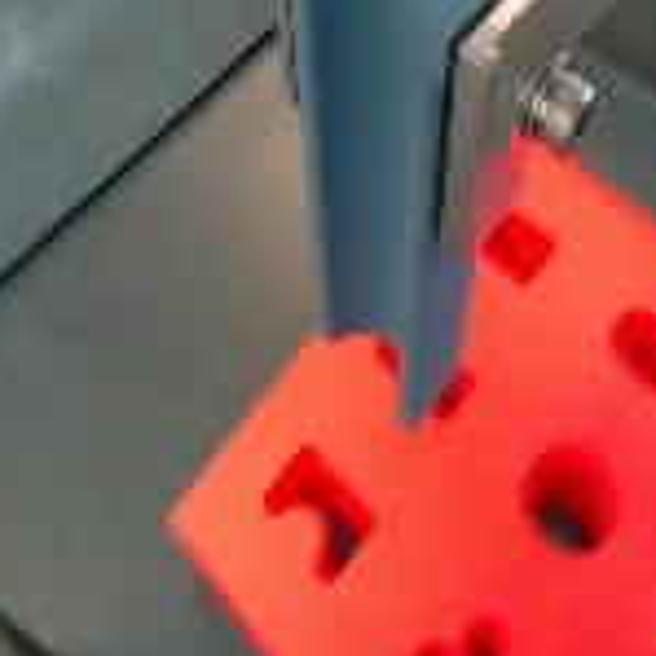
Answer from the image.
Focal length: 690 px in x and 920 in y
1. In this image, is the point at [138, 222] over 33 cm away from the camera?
yes
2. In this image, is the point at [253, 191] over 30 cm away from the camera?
yes
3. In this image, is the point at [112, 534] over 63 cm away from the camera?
no
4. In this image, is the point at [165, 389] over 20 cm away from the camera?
yes
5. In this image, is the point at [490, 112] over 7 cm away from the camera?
yes
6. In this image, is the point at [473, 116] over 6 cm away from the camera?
yes
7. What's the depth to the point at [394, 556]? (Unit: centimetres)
27.1
